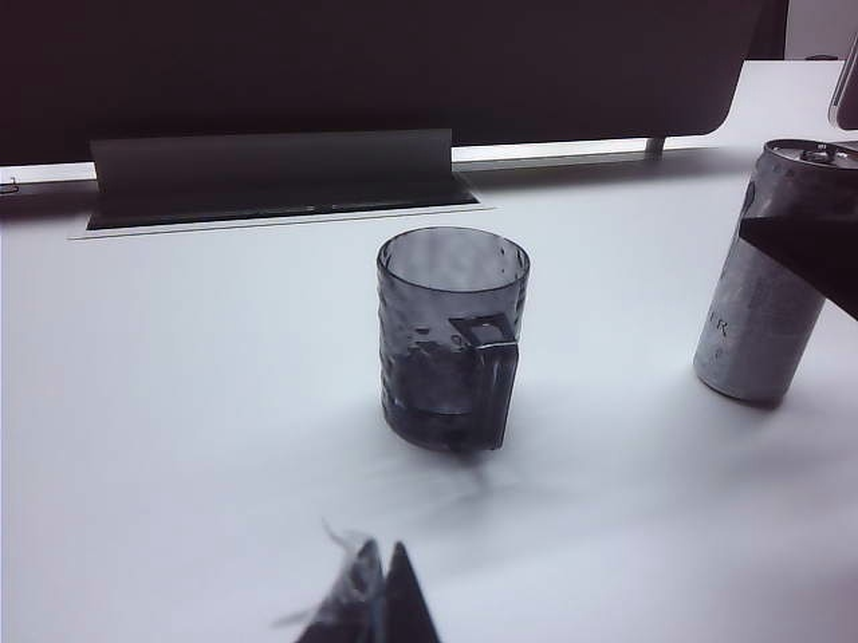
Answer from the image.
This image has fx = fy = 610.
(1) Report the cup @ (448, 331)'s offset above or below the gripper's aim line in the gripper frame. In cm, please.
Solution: The up/down offset of the cup @ (448, 331) from the tool axis, in gripper coordinates, is 6.1 centimeters down.
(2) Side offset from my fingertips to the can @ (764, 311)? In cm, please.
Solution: I need to move sideways to line up with the can @ (764, 311), and the move is 18.8 centimeters right.
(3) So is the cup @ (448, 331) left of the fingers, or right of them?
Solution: For alignment with the cup @ (448, 331), the direction of travel is right.
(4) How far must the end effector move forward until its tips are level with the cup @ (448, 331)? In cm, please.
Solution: Measured along the approach axis, the fingertips are short of the cup @ (448, 331) by 18.0 centimeters.
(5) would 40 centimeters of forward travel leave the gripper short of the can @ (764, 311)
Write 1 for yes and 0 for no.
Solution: 0
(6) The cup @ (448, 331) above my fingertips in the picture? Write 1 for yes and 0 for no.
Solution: 1.
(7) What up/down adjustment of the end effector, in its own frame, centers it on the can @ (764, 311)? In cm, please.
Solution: The TCP, moving up or down in gripper coordinates to center on the can @ (764, 311), needs to go 8.0 centimeters down.
